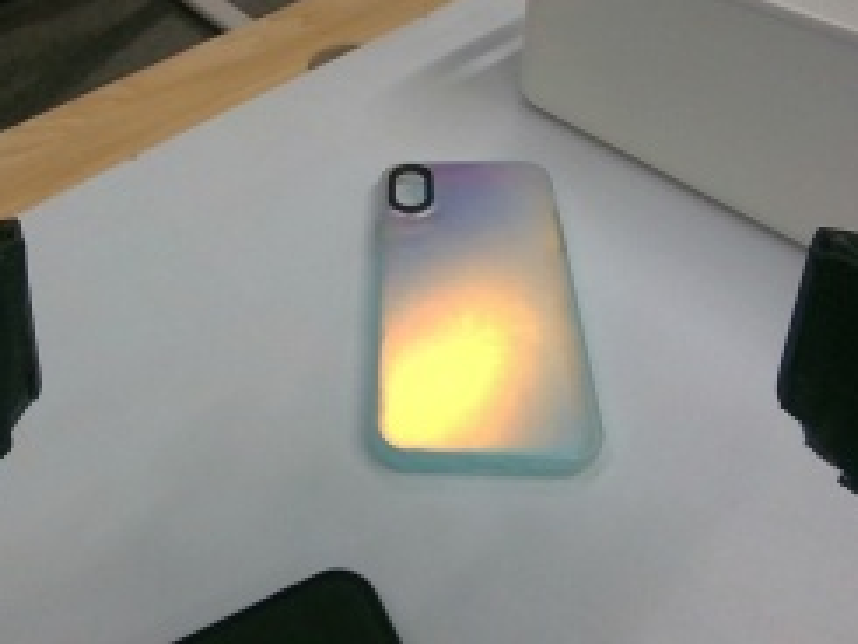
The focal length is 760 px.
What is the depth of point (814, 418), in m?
0.075
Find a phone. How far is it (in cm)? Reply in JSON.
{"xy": [481, 386], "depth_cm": 25.9}
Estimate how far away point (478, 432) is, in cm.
24.8
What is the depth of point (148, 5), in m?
1.822
